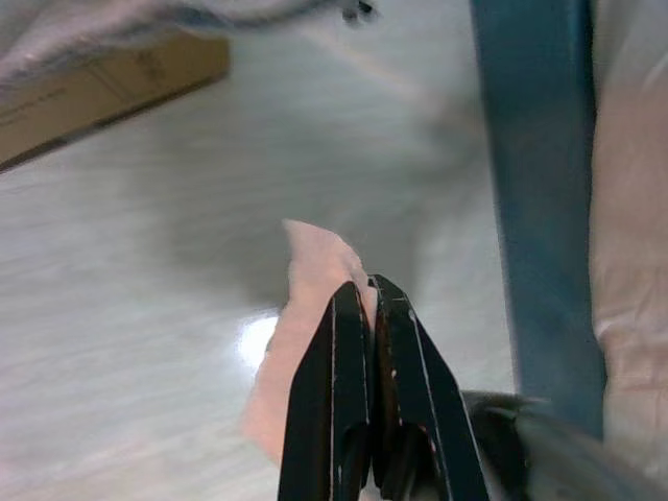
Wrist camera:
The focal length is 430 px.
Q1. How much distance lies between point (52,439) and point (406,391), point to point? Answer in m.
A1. 0.612 meters

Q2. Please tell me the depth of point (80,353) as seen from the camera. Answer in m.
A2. 0.520 meters

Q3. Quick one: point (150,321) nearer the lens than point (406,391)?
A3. no

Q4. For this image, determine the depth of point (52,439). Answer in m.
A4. 0.516 meters

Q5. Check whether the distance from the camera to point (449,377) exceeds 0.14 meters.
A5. no

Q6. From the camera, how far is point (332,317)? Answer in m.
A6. 0.086 meters

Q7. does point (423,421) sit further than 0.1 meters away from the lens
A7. no

